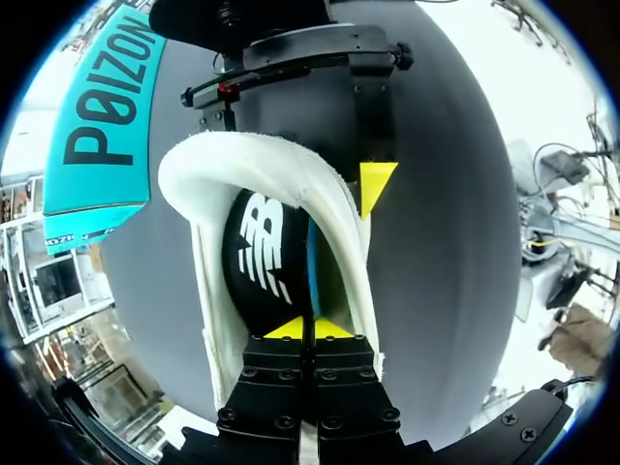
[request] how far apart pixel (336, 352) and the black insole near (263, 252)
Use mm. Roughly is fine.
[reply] 60 mm.
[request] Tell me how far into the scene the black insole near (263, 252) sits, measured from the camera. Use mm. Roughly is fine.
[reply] 102 mm.
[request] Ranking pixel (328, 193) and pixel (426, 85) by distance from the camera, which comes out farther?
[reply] Pixel (426, 85).
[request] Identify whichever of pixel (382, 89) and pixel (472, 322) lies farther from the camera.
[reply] Pixel (472, 322).
